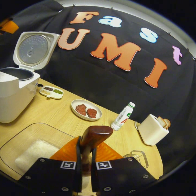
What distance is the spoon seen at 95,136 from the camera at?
approximately 8.3 centimetres
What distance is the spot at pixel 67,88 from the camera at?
approximately 83.5 centimetres
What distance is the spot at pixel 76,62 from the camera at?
approximately 73.1 centimetres
